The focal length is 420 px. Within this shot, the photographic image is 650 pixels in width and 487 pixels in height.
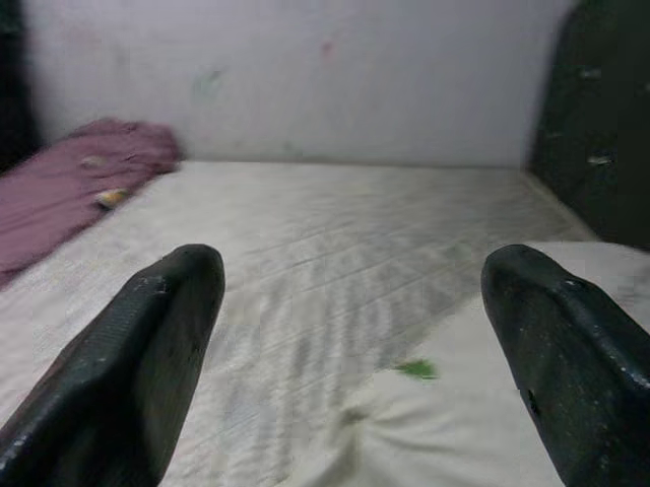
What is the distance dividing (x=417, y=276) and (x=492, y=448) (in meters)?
0.49

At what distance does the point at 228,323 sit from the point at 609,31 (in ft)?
3.41

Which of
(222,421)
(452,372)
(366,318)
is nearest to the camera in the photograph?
(452,372)

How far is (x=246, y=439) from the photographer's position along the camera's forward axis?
0.51 metres

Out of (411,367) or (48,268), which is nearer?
(411,367)

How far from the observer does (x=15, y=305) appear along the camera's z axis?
0.75m

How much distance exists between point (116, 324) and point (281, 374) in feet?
1.85

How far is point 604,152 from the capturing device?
92.9cm

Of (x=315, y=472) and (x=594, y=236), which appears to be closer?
(x=315, y=472)

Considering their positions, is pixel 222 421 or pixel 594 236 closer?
pixel 222 421

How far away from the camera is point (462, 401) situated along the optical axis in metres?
0.39

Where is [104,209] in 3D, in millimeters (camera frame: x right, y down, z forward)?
(-597, -87, 1098)

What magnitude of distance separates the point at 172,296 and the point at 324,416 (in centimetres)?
51.1

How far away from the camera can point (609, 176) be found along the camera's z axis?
90.8 centimetres

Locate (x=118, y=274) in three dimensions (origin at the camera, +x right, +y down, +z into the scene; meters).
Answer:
(-0.427, 0.066, 0.838)

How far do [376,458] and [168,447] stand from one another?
0.37 metres

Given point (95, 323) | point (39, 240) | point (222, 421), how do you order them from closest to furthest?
point (95, 323), point (222, 421), point (39, 240)

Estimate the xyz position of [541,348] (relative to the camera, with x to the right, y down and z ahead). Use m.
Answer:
(0.040, 0.020, 0.077)

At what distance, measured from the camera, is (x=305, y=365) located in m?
0.61

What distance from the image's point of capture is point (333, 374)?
59.8 cm

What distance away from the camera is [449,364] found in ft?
1.41

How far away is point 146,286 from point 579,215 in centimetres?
115.1

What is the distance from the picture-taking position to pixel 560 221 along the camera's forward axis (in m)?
1.03
